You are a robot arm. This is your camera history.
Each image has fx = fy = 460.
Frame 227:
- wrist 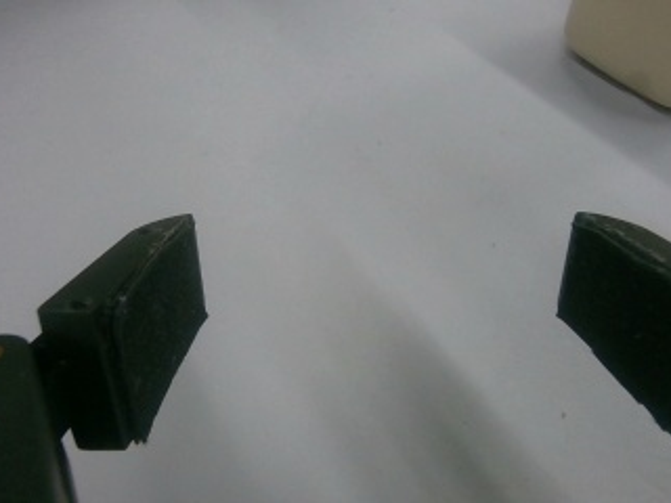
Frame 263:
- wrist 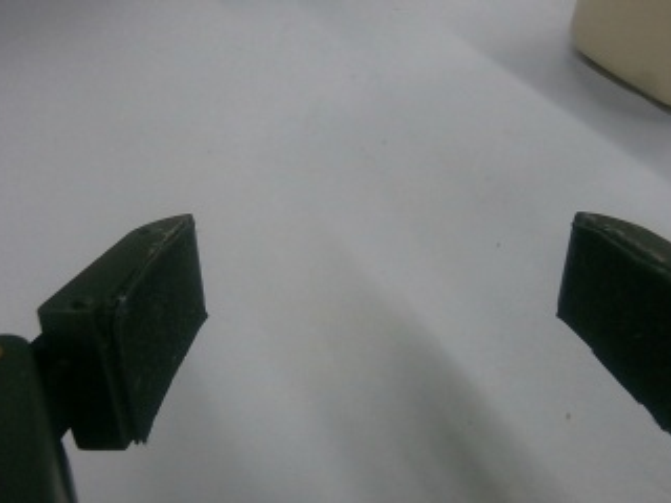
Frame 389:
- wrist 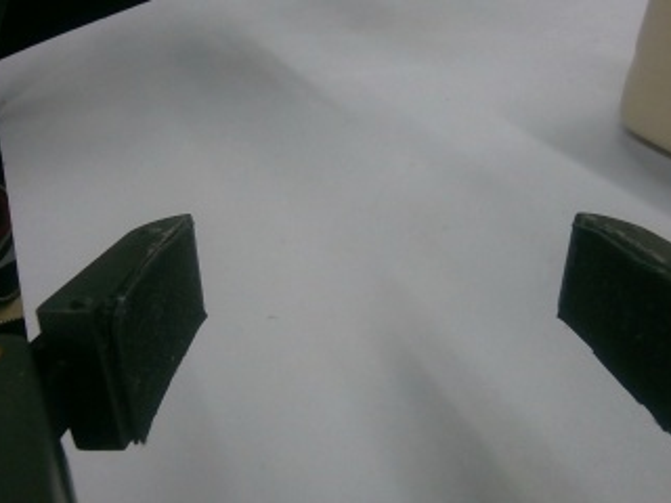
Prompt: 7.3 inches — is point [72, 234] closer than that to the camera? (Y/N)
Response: N

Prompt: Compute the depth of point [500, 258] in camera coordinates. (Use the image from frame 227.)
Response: 6.4 inches

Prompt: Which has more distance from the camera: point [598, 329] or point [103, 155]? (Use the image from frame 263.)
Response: Point [103, 155]

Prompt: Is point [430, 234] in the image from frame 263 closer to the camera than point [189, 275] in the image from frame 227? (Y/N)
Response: N

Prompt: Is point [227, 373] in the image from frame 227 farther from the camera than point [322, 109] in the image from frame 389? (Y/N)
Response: N

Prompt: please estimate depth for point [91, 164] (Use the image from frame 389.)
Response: 12.2 inches

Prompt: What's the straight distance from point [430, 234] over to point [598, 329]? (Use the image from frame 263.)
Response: 3.5 inches

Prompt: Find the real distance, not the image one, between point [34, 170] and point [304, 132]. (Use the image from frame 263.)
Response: 4.9 inches

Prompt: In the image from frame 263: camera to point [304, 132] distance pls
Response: 8.2 inches

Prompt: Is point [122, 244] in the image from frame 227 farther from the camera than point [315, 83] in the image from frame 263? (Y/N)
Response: N

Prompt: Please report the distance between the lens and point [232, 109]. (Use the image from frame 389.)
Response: 12.6 inches

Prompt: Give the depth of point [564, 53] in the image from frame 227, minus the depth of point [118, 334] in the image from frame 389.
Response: 6.1 inches

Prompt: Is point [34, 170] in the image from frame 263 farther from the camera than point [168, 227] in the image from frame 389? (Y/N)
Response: Y

